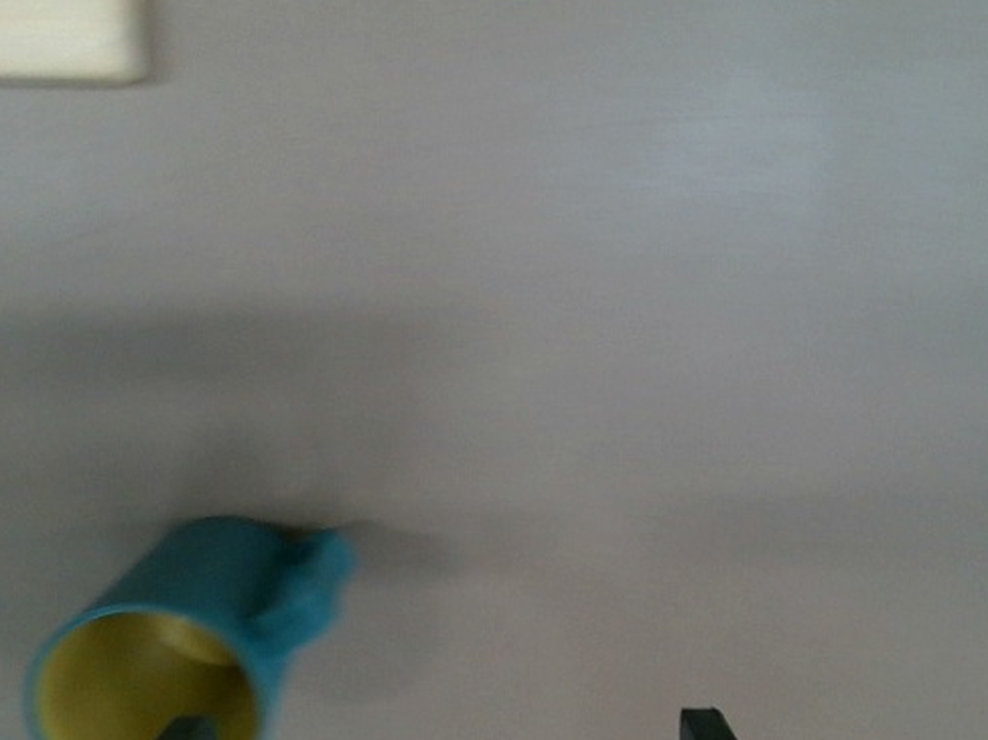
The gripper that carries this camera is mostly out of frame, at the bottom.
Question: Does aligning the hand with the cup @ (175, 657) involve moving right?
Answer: No

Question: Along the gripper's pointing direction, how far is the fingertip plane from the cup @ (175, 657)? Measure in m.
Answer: 0.159 meters

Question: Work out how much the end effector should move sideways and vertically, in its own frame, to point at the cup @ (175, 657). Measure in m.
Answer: Left 0.124 meters, then down 0.050 meters

